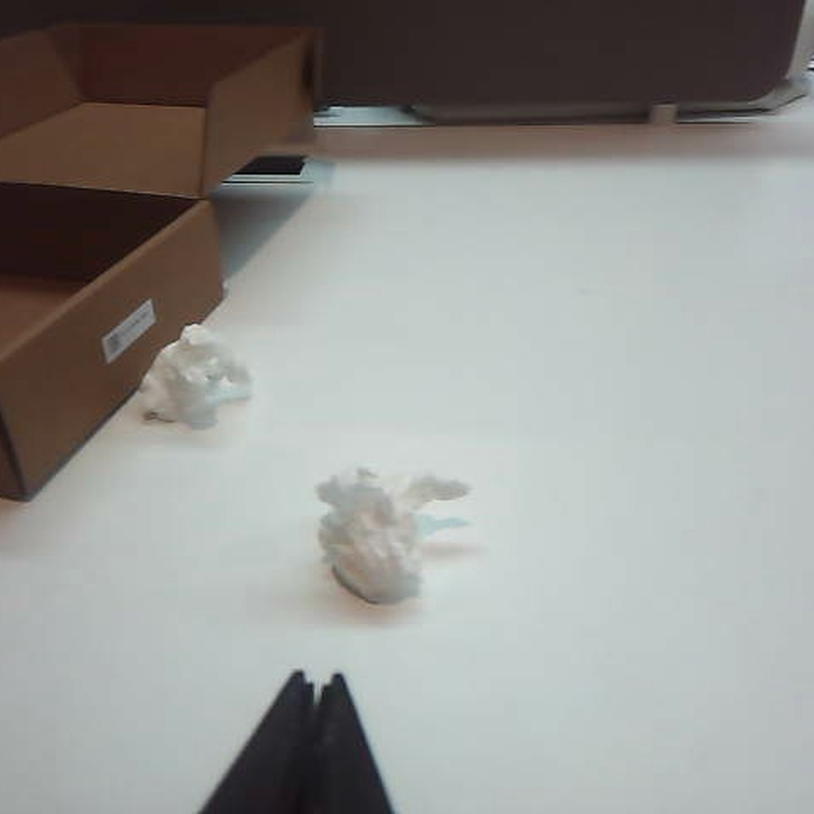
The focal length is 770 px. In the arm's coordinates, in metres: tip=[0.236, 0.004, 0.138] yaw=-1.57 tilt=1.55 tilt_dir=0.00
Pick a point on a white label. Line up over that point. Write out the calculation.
White label: pixel (131, 329)
Going straight down, the gripper lands: below the image
Error right in the image ≈ -0.120 m
Error up in the image ≈ 0.265 m
Image right, in the arm's axes = (cos(yaw), sin(yaw)) = (cos(-1.57), sin(-1.57)) = (0.001, -1.000)
Image up, in the arm's axes = (-sin(yaw), cos(yaw)) = (1.000, 0.001)
Move = error right × image right + error up × image up = -0.120 × (0.001, -1.000) + 0.265 × (1.000, 0.001) = (0.265, 0.120) m
New position = tip + move = (0.236, 0.004) + (0.265, 0.120) = (0.501, 0.124) m
Distance to move = √(0.265² + 0.120²) = 0.291 m
Lined up before moving (within 0.02 m)? 0.291 ≥ 0.02, so no
